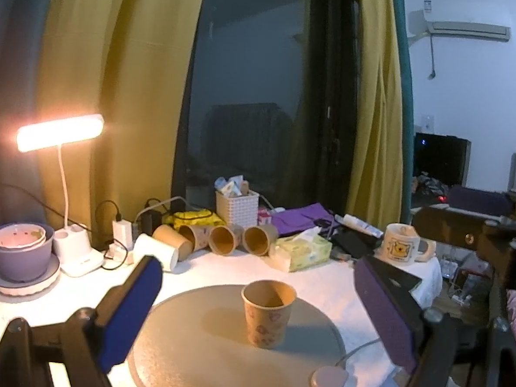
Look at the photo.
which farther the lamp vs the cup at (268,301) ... lamp
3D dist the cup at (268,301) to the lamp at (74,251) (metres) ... 0.43
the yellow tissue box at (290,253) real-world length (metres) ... 0.16
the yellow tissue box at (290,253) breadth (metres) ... 0.08
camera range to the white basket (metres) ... 0.76
